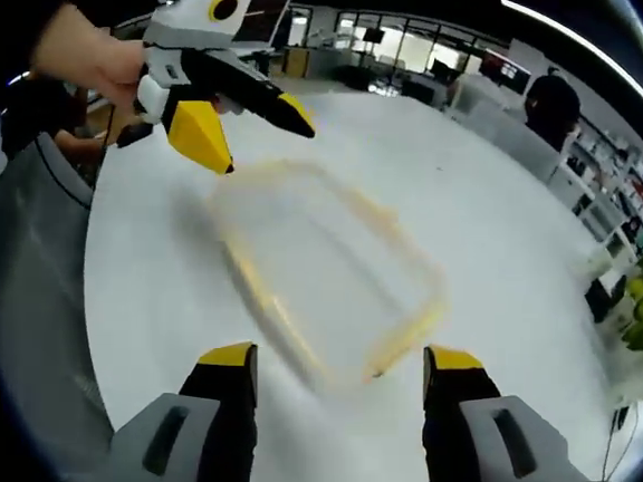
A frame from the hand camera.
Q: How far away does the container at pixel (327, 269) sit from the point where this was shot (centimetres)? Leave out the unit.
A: 22.3
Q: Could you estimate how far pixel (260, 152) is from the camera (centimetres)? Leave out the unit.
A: 35.6
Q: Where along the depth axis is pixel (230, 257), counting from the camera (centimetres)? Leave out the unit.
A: 21.9
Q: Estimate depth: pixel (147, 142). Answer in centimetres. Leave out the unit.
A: 37.5
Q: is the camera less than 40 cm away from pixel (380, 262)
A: Yep.
